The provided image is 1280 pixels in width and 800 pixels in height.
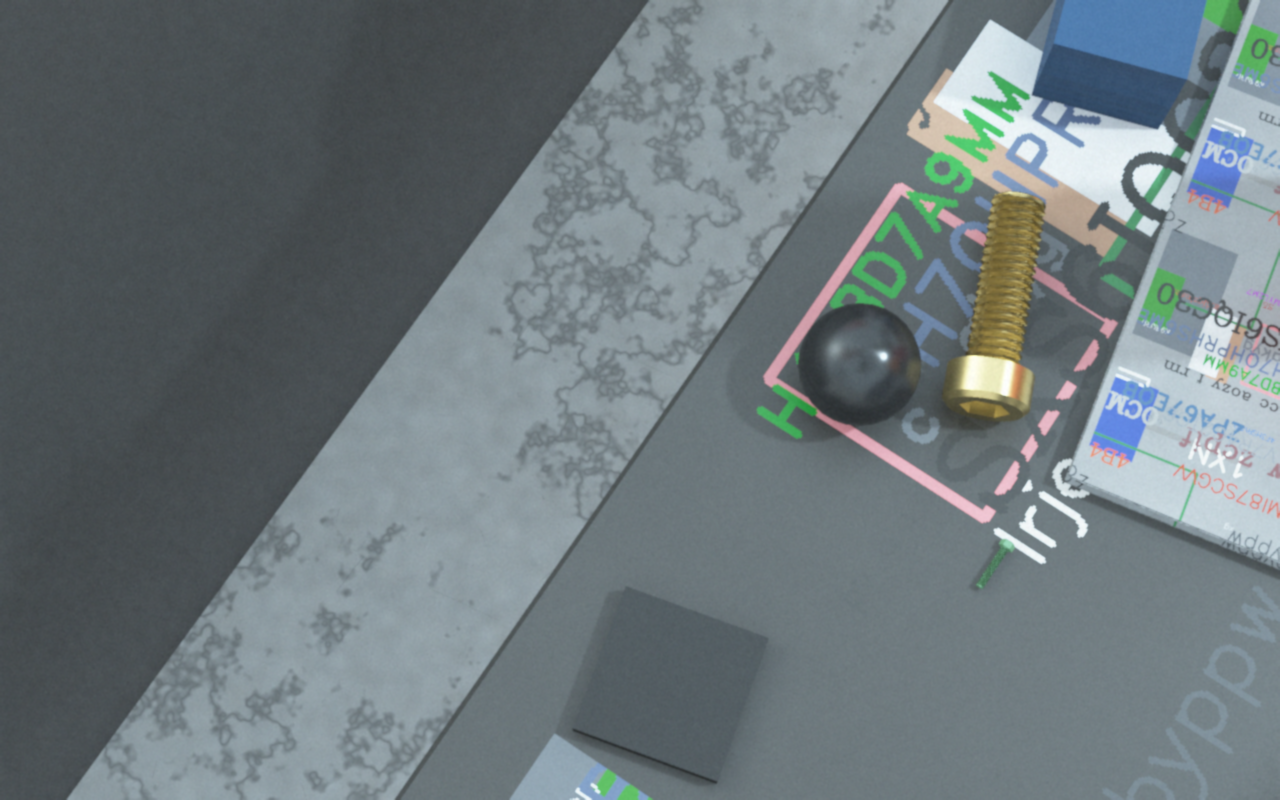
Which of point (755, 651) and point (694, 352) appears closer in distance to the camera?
point (755, 651)

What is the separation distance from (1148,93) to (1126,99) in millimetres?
12

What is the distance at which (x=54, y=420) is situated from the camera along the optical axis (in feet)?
3.993

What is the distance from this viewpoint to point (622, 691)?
0.880m

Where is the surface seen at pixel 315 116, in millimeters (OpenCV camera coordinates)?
(-163, -143, 1301)

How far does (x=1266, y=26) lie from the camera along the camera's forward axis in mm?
947

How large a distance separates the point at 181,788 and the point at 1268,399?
0.937 meters

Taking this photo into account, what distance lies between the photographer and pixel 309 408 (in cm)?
162.3

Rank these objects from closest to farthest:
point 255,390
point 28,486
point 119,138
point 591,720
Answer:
point 591,720
point 119,138
point 28,486
point 255,390

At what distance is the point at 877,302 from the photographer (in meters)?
0.926

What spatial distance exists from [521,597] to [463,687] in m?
0.070

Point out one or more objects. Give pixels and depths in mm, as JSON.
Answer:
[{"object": "bolt", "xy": [1000, 316], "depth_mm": 901}]

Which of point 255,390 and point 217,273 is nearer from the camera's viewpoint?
point 217,273

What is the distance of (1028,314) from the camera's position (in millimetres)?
908

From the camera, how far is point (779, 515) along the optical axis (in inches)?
35.60

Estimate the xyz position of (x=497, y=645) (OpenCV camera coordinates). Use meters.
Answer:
(-0.093, 0.160, 1.680)

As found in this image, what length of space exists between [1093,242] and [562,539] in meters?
0.809

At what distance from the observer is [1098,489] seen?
90.8cm
